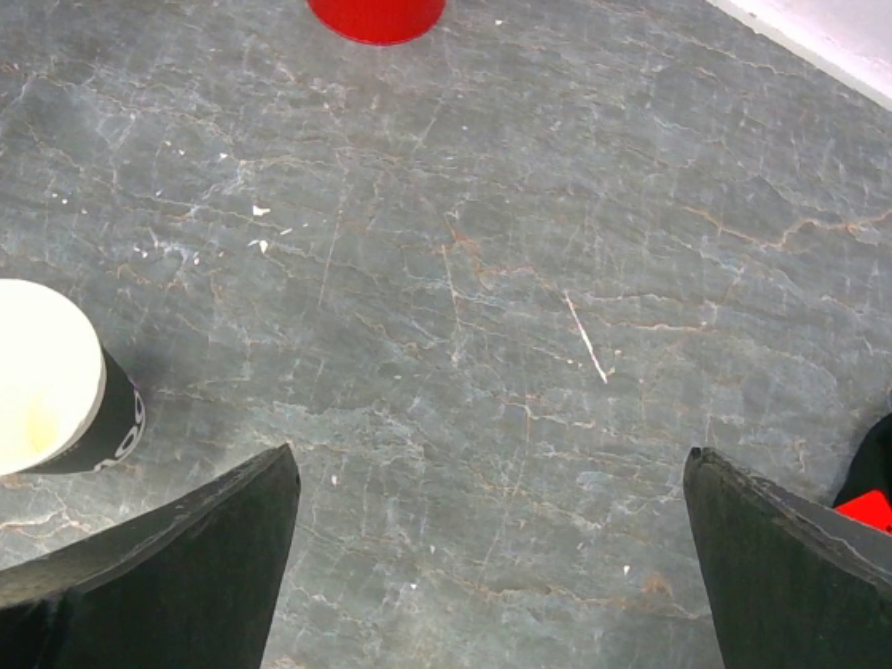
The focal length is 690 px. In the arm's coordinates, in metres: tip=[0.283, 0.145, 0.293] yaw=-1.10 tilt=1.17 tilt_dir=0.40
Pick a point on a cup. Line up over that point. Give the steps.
Cup: at (10, 399)
Spot straight below the gripper: (415, 536)
Error right in the image: about -0.184 m
Error up in the image: about 0.050 m
Image right, in the arm's axes = (cos(yaw), sin(yaw)) = (cos(-1.10), sin(-1.10)) = (0.454, -0.891)
Image up, in the arm's axes = (-sin(yaw), cos(yaw)) = (0.891, 0.454)
Move = error right * image right + error up * image up = -0.184 * (0.454, -0.891) + 0.050 * (0.891, 0.454) = (-0.039, 0.187) m
Target = tip + move = (0.283, 0.145) + (-0.039, 0.187) = (0.244, 0.332) m
Length of the move = sqrt((-0.039)^2 + 0.187^2) = 0.191 m
Already lined up (within 0.02 m)? 0.191 >= 0.02, so no
